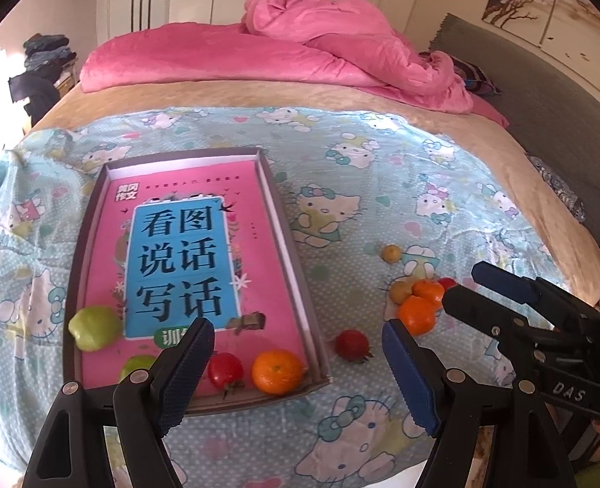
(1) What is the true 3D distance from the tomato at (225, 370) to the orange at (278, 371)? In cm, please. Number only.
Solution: 4.1
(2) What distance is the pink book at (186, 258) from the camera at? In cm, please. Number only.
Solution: 25.3
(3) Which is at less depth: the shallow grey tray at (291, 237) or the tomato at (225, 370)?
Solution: tomato
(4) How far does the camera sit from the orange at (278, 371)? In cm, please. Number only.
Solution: 17.7
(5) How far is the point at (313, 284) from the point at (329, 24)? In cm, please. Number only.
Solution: 86.7
